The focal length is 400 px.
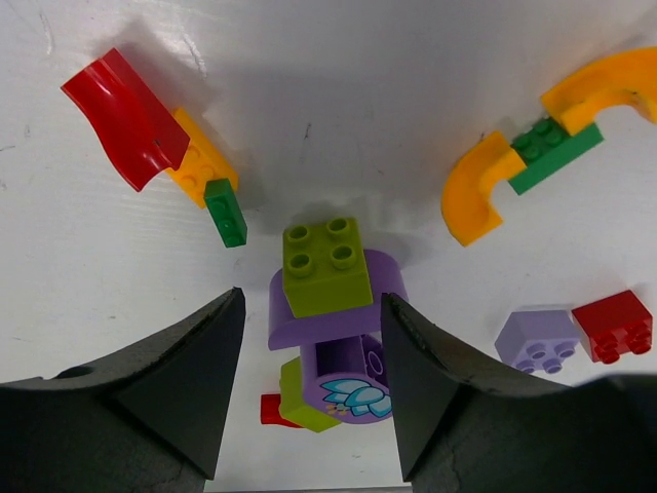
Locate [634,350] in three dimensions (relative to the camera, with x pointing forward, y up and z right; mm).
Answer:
(217, -56, 168)

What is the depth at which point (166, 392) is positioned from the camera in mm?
80

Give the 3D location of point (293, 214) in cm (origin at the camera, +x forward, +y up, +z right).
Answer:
(16.3, 1.4, -1.4)

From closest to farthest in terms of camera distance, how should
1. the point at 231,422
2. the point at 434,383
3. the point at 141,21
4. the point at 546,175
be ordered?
the point at 434,383, the point at 141,21, the point at 546,175, the point at 231,422

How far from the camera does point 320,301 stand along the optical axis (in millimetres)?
153

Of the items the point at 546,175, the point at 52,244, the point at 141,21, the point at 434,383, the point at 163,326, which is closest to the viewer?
the point at 434,383

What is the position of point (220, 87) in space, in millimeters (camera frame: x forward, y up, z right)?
(126, 51, -34)

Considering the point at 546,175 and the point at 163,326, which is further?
the point at 163,326

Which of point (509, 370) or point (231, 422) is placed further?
point (231, 422)

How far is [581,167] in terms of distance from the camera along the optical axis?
158mm

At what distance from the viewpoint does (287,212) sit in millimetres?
162

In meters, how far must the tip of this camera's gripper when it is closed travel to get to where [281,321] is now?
0.023

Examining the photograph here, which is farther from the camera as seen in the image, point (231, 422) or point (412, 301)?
point (231, 422)

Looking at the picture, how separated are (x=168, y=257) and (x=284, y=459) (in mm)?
244

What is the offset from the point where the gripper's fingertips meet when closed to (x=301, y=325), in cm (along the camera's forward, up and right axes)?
(1.3, -1.3, -0.5)

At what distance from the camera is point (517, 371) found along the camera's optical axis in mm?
78

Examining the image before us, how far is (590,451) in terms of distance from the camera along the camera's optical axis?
1.40 inches

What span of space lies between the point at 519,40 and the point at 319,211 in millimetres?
89

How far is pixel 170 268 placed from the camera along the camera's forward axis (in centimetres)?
17.8

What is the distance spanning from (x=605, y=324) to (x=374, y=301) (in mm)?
141

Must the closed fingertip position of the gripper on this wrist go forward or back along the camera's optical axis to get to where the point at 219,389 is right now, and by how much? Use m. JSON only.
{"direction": "back", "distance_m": 0.033}

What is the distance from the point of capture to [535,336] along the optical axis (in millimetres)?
211

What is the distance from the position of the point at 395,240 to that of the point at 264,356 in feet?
0.354

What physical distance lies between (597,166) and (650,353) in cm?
18.0

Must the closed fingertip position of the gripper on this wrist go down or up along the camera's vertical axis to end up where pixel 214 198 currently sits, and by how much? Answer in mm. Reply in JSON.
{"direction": "up", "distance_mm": 34}

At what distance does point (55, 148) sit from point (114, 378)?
0.345ft

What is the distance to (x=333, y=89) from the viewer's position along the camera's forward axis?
0.425 ft
